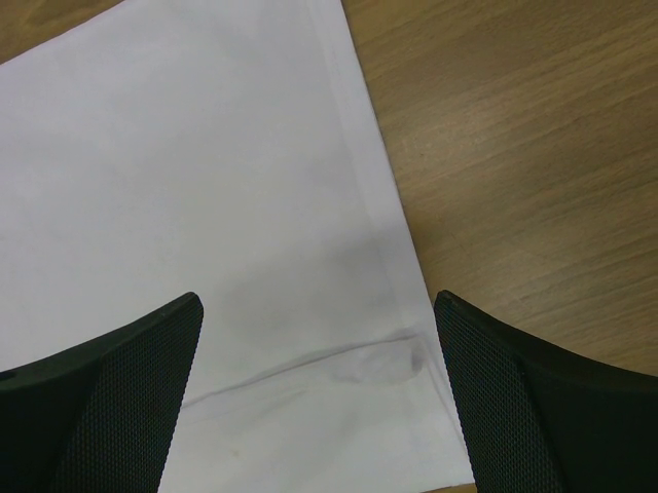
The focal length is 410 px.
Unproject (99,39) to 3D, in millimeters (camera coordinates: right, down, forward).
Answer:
(-146, -131, 250)

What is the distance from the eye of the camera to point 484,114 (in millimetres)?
222

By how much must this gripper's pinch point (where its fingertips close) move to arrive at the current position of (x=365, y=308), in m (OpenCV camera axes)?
(0.026, 0.016, 0.095)

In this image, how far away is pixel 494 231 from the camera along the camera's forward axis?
228 mm

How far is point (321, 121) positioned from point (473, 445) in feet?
0.61

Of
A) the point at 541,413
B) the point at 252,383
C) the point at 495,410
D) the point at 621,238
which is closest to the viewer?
the point at 541,413

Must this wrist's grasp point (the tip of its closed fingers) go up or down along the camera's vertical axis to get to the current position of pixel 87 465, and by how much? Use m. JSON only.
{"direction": "down", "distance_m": 0.025}

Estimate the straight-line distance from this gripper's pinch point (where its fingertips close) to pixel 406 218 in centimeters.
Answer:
10.5

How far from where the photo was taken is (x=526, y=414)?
0.08 m

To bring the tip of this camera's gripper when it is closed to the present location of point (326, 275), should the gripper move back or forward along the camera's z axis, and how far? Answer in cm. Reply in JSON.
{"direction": "forward", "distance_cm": 9.6}

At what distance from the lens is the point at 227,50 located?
239mm

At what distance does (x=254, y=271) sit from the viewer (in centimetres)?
25.2

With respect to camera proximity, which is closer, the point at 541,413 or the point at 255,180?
the point at 541,413

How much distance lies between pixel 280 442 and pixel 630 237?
0.792 ft

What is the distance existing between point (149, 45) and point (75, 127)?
7.3 cm

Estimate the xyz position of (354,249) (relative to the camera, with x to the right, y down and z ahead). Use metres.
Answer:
(0.013, 0.000, 0.241)

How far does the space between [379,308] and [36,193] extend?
0.788ft

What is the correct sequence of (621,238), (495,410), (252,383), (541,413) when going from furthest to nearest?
(252,383) > (621,238) > (495,410) > (541,413)

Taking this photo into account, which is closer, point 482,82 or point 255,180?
point 482,82

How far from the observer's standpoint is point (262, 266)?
0.821 ft

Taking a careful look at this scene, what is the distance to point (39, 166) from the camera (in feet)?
0.87

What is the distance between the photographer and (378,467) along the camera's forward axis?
0.25 m

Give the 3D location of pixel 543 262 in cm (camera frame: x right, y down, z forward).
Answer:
(11.9, 0.8, 22.6)

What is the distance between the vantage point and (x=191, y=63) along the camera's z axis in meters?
0.24

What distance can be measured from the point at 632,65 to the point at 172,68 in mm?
258

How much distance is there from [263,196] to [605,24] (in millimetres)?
206

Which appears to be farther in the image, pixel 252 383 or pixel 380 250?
pixel 252 383
